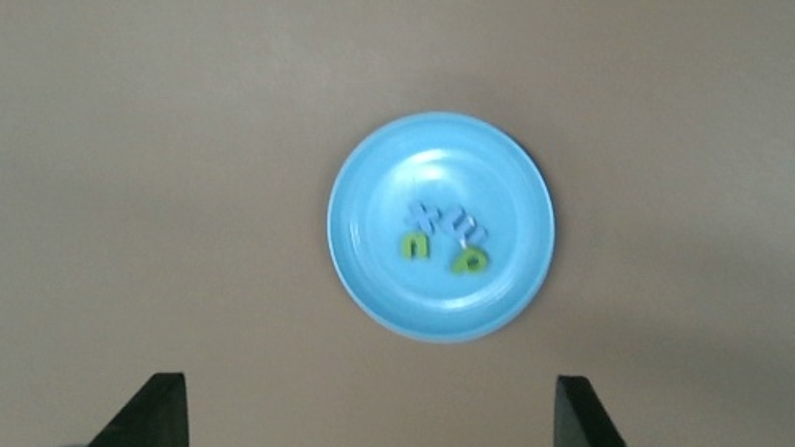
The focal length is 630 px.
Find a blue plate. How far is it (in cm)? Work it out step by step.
Position in the image: (442, 223)
Edges: (441, 113), (441, 341)
Apparent size = 341 - 113 = 228 px
True size ≈ 20.0 cm
Distance from the camera = focal length × true size / apparent size = 630 × 20.0 / 228 = 55.3 cm
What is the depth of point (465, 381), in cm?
57.2
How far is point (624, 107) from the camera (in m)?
0.54
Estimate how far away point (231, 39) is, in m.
0.60
